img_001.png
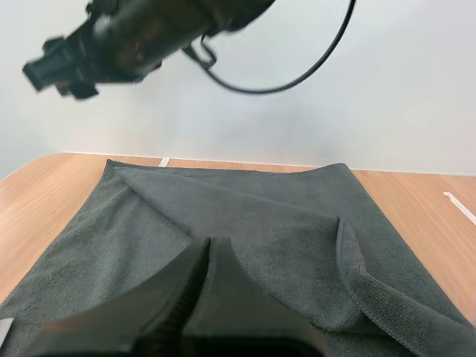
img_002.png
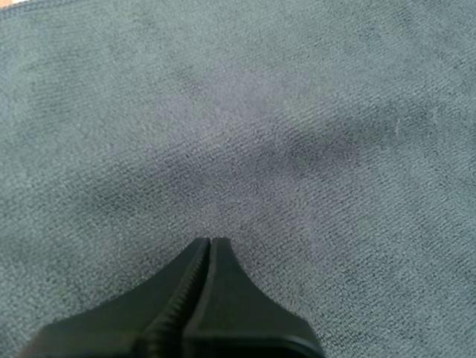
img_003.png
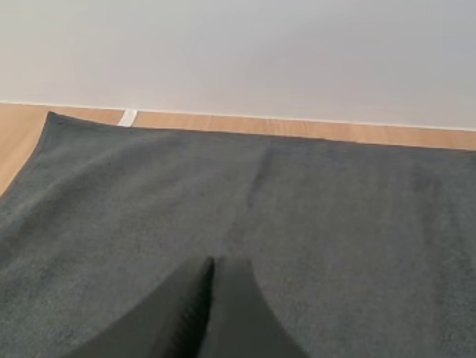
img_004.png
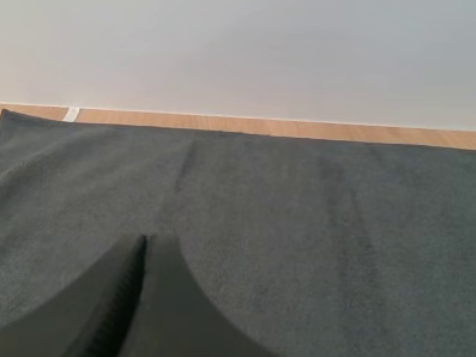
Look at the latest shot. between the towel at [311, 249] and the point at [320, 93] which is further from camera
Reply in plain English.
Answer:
Between the point at [320, 93] and the towel at [311, 249], the one that lies farther from the camera is the point at [320, 93].
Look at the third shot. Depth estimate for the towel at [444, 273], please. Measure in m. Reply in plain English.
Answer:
Along the camera's viewing axis, the towel at [444, 273] is 0.320 meters out.
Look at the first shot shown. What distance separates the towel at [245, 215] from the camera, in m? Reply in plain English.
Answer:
The camera sees the towel at [245, 215] at a depth of 0.365 meters.
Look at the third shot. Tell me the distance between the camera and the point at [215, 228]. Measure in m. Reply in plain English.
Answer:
By my estimate, the point at [215, 228] is 0.355 meters from the camera.
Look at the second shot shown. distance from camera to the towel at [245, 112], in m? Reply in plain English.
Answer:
By my estimate, the towel at [245, 112] is 0.147 meters from the camera.
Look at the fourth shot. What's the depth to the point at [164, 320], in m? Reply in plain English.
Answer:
The camera is separated from the point at [164, 320] by 0.075 meters.
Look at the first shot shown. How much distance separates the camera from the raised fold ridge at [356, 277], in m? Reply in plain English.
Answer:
The scene depth at the raised fold ridge at [356, 277] is 0.275 meters.
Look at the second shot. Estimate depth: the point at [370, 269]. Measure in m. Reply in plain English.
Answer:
The camera's distance to the point at [370, 269] comes out to 0.144 meters.
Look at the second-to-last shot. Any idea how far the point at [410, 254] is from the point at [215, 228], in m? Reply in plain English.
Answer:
The point at [410, 254] and the point at [215, 228] are 0.125 meters apart.
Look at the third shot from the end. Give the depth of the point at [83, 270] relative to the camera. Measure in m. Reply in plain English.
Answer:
The camera is separated from the point at [83, 270] by 0.124 meters.
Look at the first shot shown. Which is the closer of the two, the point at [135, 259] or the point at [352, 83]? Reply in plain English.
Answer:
Comparing the point at [135, 259] with the point at [352, 83], the nearer to the camera is the point at [135, 259].
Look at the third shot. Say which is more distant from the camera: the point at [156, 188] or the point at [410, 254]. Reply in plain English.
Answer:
In terms of distance to the camera, between the point at [156, 188] and the point at [410, 254] the larger belongs to the point at [156, 188].
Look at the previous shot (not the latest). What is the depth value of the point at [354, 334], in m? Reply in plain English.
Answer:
The distance from the camera to the point at [354, 334] is 0.282 meters.
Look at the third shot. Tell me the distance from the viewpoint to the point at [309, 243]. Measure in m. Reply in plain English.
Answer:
The point at [309, 243] has a depth from the camera of 0.343 meters.
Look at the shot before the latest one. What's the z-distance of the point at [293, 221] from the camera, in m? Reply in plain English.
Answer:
Seen from the camera, the point at [293, 221] lies at a depth of 0.361 meters.
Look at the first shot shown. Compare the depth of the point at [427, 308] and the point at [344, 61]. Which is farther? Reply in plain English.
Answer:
Out of the point at [427, 308] and the point at [344, 61], the one further from the camera is the point at [344, 61].
